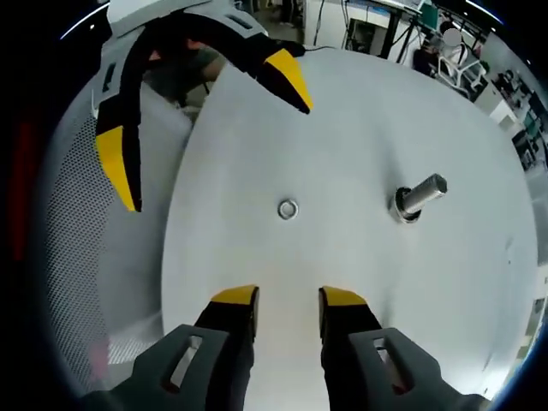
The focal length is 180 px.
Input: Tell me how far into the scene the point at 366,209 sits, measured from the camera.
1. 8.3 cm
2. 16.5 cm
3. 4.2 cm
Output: 2. 16.5 cm
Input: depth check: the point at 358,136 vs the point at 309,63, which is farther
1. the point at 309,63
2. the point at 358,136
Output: 1. the point at 309,63
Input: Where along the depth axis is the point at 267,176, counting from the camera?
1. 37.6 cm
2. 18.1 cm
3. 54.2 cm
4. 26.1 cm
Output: 2. 18.1 cm
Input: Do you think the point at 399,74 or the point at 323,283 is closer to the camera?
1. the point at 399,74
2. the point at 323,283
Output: 2. the point at 323,283
